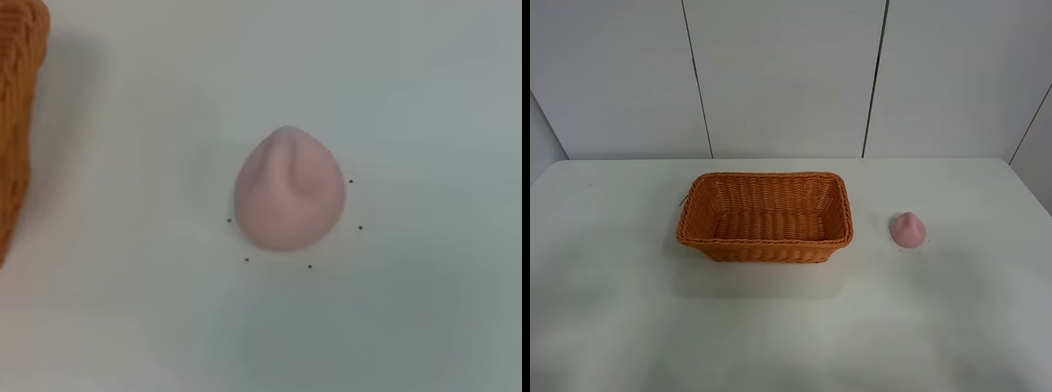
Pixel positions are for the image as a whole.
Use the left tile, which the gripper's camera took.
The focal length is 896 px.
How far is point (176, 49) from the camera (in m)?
0.622
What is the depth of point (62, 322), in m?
0.465
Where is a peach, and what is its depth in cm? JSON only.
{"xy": [288, 189], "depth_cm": 48.8}
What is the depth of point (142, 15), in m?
0.652
